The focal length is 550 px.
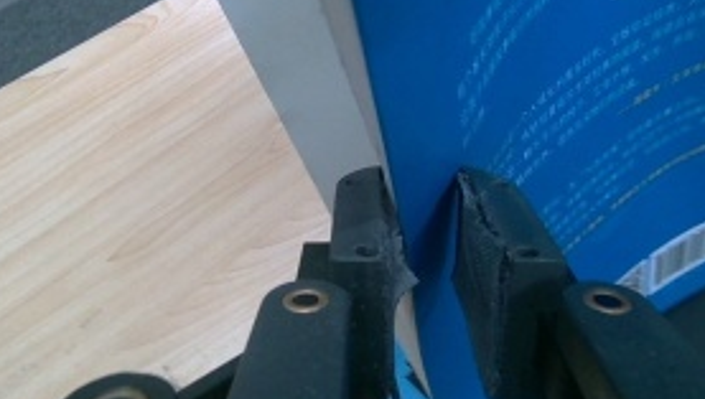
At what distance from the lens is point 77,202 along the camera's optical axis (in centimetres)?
37.1

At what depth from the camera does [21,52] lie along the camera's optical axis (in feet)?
4.054

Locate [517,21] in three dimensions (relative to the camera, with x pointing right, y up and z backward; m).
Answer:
(0.036, 0.039, -0.119)

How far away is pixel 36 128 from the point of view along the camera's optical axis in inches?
15.78

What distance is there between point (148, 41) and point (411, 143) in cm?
40.5

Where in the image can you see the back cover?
(614, 69)

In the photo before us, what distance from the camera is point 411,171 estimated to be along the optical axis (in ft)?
0.313

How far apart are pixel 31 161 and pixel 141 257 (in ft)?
0.382

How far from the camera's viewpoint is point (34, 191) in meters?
0.375

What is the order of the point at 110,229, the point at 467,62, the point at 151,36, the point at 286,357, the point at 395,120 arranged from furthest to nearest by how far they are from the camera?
the point at 151,36
the point at 110,229
the point at 467,62
the point at 395,120
the point at 286,357

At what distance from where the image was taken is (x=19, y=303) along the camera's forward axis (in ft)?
1.108

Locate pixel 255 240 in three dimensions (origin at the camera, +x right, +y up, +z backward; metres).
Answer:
(-0.061, -0.026, -0.355)

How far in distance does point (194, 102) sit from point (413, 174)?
34.5 centimetres

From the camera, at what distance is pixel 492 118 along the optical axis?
11.5 cm

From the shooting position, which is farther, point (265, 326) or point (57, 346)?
point (57, 346)

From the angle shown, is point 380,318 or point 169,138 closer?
point 380,318

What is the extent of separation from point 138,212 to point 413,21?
1.023ft

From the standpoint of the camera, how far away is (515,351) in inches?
2.93
